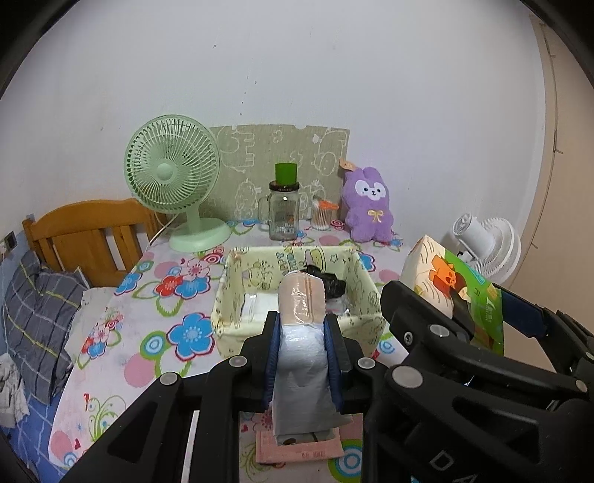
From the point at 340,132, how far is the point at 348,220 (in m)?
0.25

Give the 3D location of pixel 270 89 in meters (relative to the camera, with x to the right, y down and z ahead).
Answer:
(-0.078, -0.450, 0.480)

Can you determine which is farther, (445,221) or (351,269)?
(445,221)

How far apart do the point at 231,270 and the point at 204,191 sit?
0.22m

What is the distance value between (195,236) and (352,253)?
0.39 metres

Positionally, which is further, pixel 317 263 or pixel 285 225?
pixel 285 225

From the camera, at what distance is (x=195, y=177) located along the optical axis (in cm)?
39.2

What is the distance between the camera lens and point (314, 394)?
0.09 m

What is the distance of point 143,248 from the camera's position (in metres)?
0.68

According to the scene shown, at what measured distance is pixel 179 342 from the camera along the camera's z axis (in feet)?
0.97

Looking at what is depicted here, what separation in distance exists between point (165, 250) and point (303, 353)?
1.772ft

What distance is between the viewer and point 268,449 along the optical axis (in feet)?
0.58

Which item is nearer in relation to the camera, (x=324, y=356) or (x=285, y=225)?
(x=324, y=356)

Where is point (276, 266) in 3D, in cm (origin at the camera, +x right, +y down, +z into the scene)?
(-3.5, 1.0, 35.3)

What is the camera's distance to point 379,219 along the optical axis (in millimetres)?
560

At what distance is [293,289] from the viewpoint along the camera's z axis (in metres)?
0.12

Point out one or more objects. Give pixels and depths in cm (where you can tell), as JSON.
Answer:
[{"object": "glass jar", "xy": [284, 214]}, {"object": "green fan", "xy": [173, 164], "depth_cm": 35.5}, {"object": "purple plush rabbit", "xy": [369, 204], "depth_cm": 55.9}, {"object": "fabric basket", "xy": [230, 297], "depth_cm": 28.5}, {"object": "narrow tissue pack", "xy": [303, 334], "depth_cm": 10.2}]

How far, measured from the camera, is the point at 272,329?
9.8 centimetres
